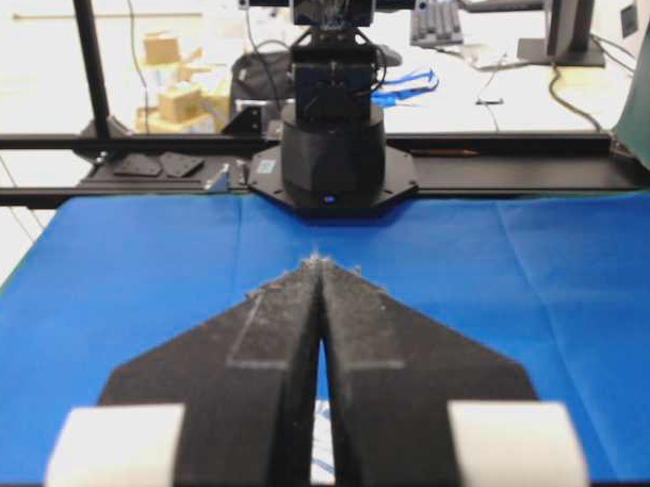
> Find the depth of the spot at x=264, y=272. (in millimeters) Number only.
669
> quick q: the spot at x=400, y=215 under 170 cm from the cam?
Yes.
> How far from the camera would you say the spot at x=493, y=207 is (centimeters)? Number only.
77.3
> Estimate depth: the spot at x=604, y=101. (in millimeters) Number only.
1235
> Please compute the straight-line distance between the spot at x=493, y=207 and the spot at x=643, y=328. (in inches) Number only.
9.1
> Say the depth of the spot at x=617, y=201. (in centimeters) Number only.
77.9
